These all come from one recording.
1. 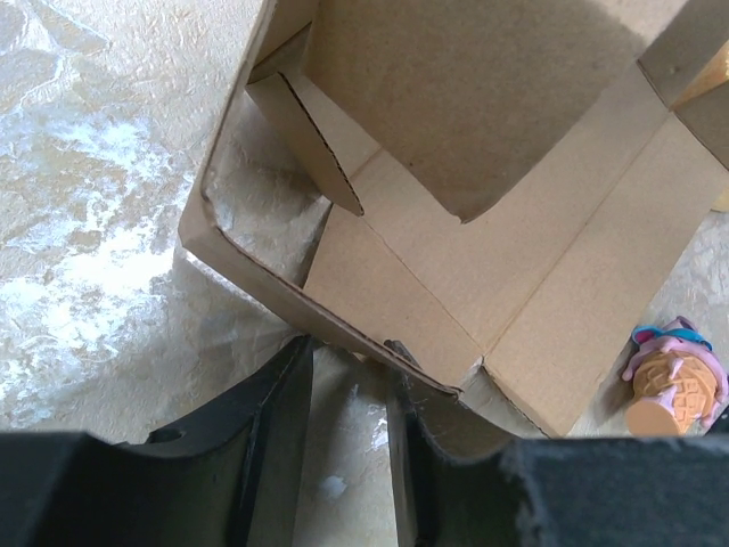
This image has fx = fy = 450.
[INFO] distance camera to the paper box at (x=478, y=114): 69 mm.
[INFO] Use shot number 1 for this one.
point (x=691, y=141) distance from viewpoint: 240 mm.
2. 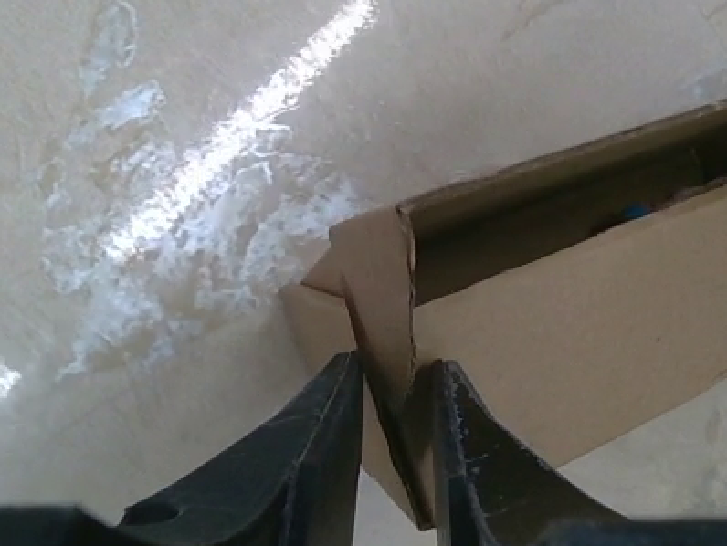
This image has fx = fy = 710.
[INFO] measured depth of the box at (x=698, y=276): 167 mm.
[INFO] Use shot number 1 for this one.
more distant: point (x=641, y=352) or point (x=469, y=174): Point (x=641, y=352).
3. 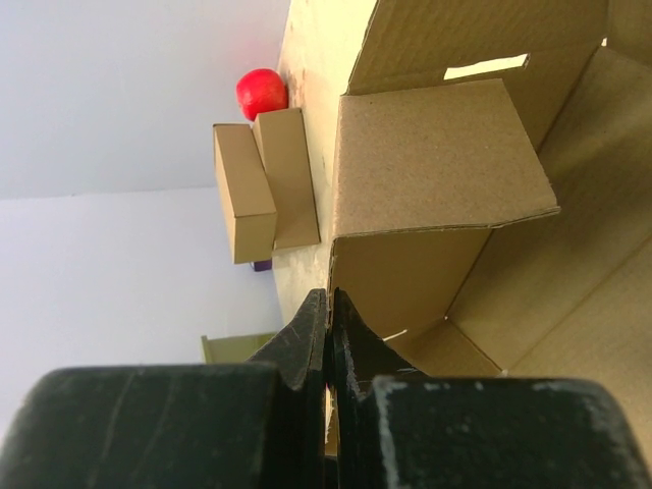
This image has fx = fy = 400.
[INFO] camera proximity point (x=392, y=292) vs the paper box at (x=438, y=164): The paper box at (x=438, y=164).
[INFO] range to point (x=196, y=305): 845 mm.
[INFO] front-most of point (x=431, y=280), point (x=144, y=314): Point (x=431, y=280).
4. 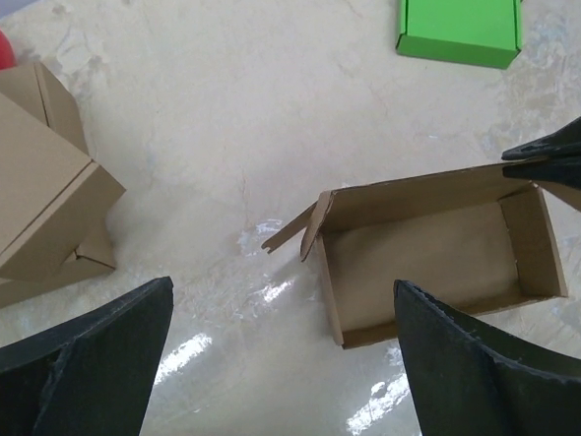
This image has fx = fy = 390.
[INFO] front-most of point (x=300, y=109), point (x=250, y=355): Point (x=250, y=355).
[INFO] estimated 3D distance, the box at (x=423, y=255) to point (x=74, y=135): 339 mm.
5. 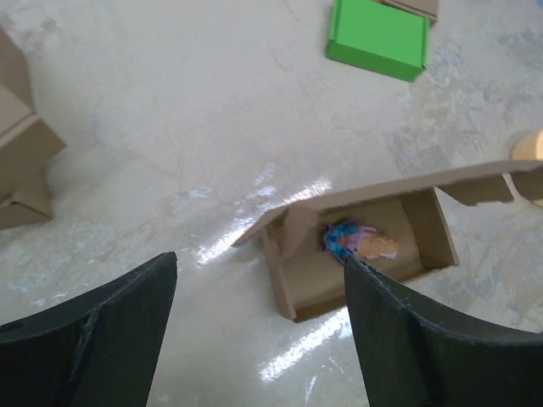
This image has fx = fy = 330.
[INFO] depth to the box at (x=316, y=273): 351 mm.
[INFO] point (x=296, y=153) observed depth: 382 mm.
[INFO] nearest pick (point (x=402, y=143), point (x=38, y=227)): Point (x=38, y=227).
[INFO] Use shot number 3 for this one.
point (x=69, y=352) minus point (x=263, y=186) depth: 245 mm.
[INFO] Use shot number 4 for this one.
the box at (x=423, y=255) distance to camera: 353 mm.
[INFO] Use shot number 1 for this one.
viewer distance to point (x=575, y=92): 61 mm.
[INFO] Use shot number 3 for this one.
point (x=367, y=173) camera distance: 111 mm.
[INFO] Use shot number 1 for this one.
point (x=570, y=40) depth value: 57 mm.
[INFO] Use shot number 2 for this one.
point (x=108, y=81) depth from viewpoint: 228 mm.
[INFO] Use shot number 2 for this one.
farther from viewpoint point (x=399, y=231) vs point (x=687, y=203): Point (x=687, y=203).
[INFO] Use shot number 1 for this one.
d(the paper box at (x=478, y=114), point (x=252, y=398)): 70 mm.
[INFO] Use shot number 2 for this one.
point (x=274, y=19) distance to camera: 241 mm.
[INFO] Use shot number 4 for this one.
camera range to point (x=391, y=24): 428 mm.
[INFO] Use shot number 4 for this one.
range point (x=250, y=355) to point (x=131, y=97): 280 mm.
